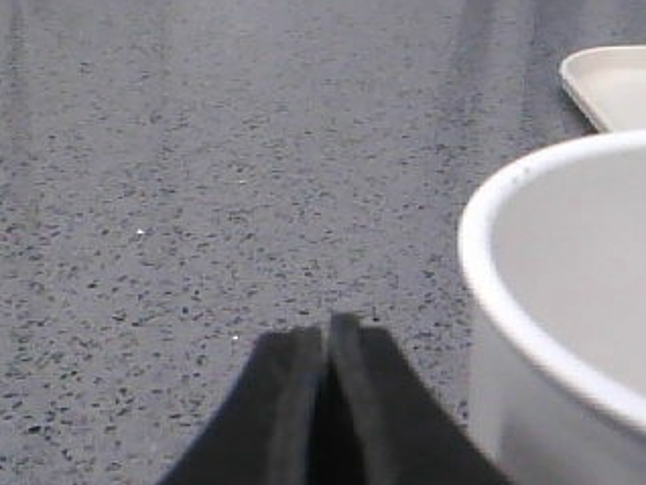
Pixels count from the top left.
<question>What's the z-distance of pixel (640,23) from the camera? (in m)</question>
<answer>0.528</answer>
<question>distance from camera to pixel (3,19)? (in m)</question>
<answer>0.540</answer>
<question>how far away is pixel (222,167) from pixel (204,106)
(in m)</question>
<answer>0.064</answer>
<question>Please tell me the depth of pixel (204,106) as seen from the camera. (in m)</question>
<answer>0.422</answer>
